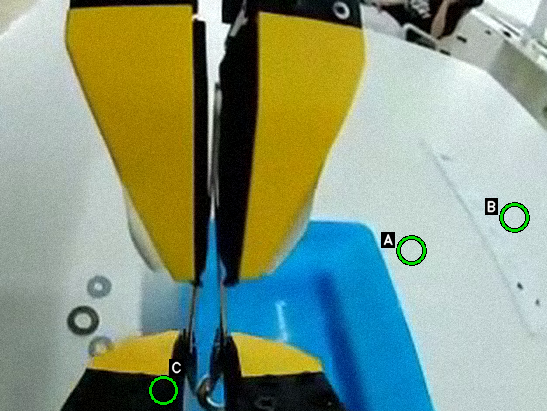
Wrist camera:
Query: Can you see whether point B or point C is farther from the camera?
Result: point B
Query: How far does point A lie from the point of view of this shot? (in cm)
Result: 32.1
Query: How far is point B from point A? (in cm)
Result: 22.4
